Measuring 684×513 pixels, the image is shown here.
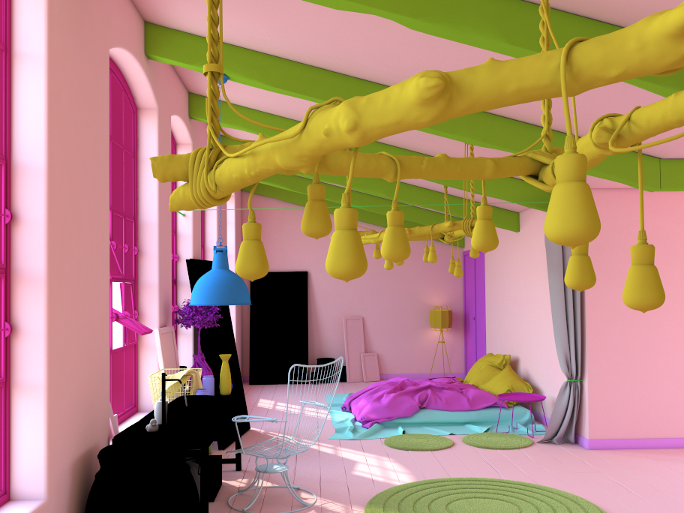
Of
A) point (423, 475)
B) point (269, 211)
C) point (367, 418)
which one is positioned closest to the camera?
point (423, 475)

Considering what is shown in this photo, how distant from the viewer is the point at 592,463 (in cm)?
683

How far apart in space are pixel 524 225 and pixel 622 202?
7.05ft

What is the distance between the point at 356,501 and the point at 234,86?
14.2ft

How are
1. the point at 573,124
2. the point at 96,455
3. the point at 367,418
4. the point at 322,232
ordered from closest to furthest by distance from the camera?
the point at 322,232, the point at 96,455, the point at 573,124, the point at 367,418

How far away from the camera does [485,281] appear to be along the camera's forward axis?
11.8m

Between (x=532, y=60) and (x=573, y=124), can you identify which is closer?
(x=532, y=60)

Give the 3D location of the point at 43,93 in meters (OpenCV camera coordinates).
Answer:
(-1.61, -0.88, 3.61)

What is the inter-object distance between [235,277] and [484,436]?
406cm

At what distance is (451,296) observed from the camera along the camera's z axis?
13.5 m

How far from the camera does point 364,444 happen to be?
7750 mm

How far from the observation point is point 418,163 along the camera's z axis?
2299 millimetres

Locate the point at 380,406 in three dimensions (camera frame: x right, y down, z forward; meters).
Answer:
(0.51, 1.99, 8.78)

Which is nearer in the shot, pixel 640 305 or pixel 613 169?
pixel 640 305

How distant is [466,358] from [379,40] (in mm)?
9488

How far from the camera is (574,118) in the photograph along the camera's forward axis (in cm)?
228

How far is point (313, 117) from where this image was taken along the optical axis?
1.60 meters

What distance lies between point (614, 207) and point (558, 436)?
2.69 m

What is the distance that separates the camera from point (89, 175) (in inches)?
167

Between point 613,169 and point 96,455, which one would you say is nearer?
point 96,455

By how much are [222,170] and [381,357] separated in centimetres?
1166

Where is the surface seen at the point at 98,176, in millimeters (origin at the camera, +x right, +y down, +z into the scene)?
(-1622, -532, 4433)

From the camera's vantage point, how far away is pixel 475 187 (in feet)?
25.7
